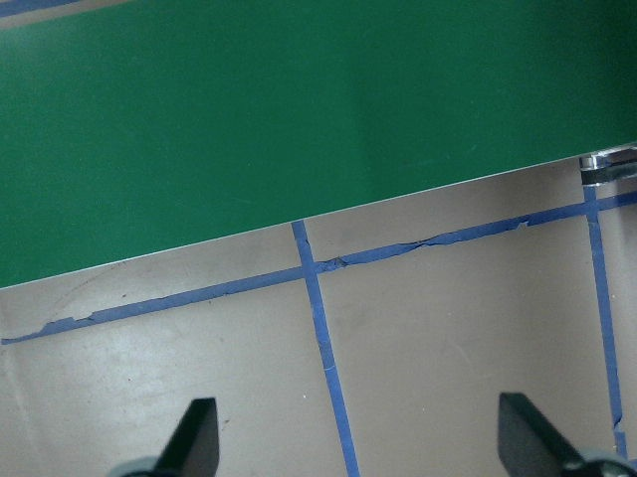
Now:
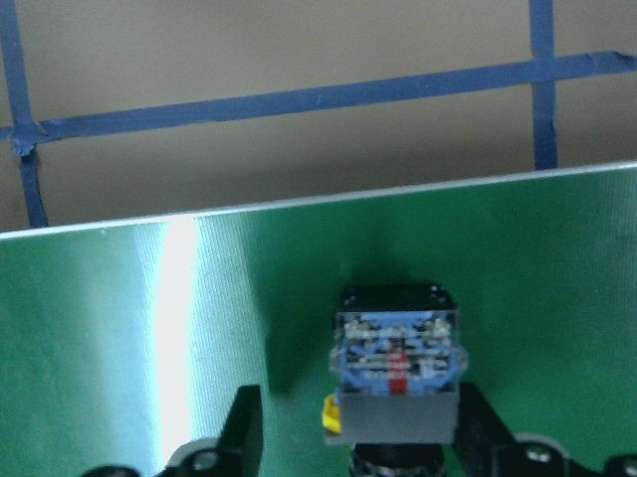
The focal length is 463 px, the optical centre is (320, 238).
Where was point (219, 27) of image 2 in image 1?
out of view
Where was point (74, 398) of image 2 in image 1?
out of view
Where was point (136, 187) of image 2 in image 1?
out of view
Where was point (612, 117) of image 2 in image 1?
out of view
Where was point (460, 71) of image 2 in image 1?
out of view
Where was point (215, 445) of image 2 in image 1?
on the gripper
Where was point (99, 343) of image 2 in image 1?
out of view
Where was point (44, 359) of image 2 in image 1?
out of view
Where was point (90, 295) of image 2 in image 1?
out of view
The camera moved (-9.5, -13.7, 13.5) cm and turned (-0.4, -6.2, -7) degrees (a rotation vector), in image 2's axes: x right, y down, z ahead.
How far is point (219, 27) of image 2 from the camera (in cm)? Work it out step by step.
Match in image 1: out of view, so can't triangulate
Depth by eye ≈ 21.2 cm
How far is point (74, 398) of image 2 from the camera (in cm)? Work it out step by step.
Match in image 1: out of view, so can't triangulate
Depth by eye ≈ 16.6 cm
